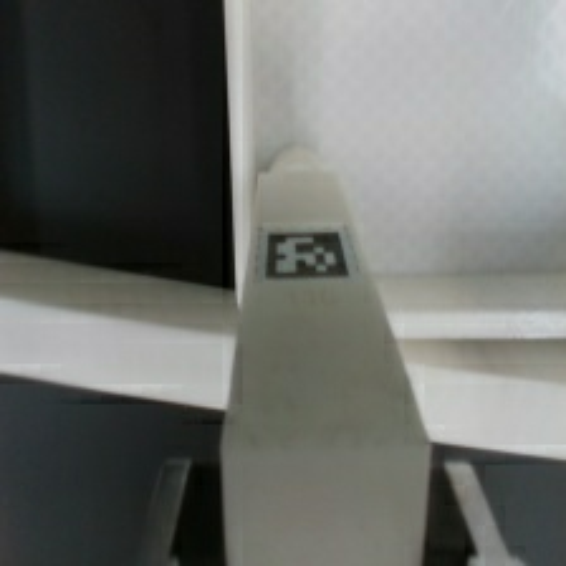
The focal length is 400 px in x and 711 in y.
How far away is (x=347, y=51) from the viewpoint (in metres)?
0.170

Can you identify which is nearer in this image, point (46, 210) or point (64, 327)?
point (64, 327)

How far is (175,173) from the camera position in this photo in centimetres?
18.4

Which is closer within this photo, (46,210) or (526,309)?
(526,309)

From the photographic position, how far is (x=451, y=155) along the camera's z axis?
6.98 inches

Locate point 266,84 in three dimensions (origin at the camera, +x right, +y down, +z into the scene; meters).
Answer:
(-0.009, -0.048, 0.174)

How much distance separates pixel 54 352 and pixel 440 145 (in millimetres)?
175

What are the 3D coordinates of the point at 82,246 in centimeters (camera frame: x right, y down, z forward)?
(-9.8, -0.9, 19.2)

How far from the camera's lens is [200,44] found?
173 millimetres

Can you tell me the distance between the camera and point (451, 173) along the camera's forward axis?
0.179 meters

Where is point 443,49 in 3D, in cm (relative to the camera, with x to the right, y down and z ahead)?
(6.6, -5.4, 16.9)

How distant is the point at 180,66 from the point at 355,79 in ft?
0.249

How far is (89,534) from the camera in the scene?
0.225 metres

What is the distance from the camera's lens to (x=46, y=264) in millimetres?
190

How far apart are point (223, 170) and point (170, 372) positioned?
0.184 ft

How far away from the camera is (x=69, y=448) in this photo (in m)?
0.214

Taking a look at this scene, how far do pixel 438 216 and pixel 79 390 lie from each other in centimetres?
18.5

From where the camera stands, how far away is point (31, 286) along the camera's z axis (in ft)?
0.574

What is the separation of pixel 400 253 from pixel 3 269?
182 millimetres

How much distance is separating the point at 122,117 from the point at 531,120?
180 millimetres
